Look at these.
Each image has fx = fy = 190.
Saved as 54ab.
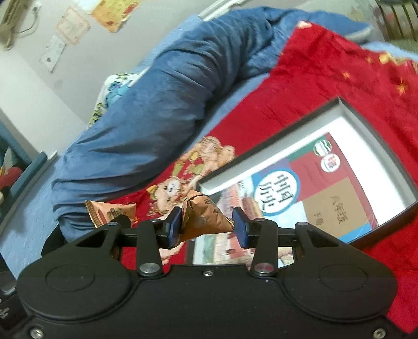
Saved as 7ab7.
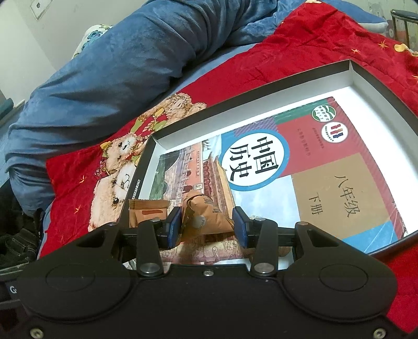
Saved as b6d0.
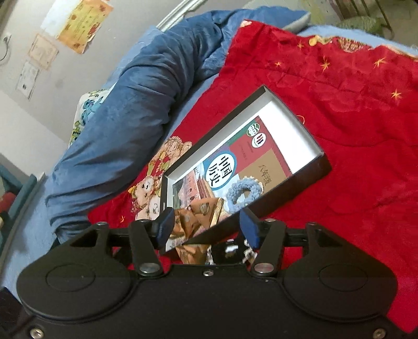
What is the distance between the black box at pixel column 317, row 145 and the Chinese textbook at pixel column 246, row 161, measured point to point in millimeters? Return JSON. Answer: {"result_mm": 143}
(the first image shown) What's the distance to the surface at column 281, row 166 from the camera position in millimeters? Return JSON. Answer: {"result_mm": 301}
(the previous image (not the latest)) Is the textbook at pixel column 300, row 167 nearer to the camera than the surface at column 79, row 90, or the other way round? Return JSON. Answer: {"result": "textbook at pixel column 300, row 167"}
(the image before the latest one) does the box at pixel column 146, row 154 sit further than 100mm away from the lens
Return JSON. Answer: {"result": true}
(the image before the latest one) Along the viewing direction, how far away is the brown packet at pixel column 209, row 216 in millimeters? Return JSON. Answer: {"result_mm": 130}
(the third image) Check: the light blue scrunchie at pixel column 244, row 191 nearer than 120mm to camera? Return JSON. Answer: {"result": false}
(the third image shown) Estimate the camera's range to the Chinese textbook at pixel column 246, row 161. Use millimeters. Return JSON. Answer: {"result_mm": 331}
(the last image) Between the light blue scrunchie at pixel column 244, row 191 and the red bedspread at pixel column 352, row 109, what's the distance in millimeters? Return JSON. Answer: {"result_mm": 206}
